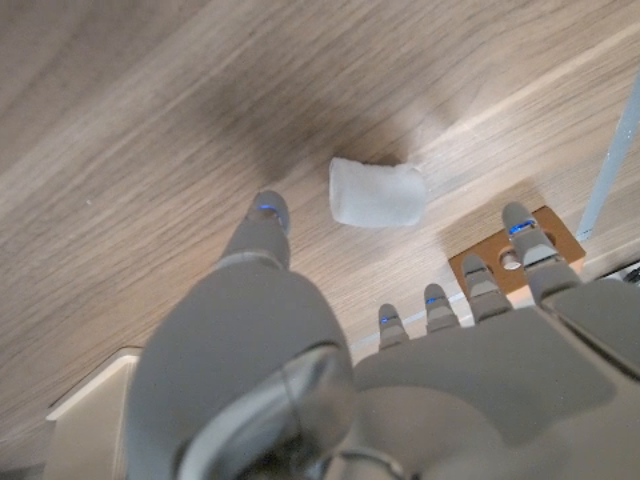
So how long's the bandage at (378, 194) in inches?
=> 2.2 in
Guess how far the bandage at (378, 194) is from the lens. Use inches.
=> 6.2 in
